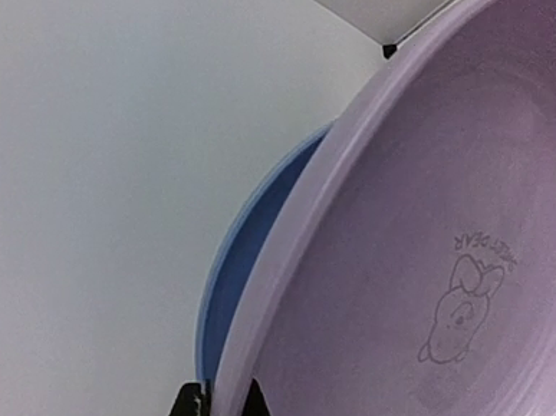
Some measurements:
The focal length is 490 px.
**Question:** Quick one: depth of the spot at pixel (509,161)? I need it in inches. Reply in plain English.
**Answer:** It's about 5.3 inches away.

**Question:** Estimate how far from the lens the spot at pixel (369,357) is. I need it in inches. Reply in plain English.
**Answer:** Close to 5.3 inches.

**Question:** Camera-wise, the spot at pixel (367,56) or the spot at pixel (186,42), which is closer? Reply in plain English.
**Answer:** Pretty sure it's the spot at pixel (186,42).

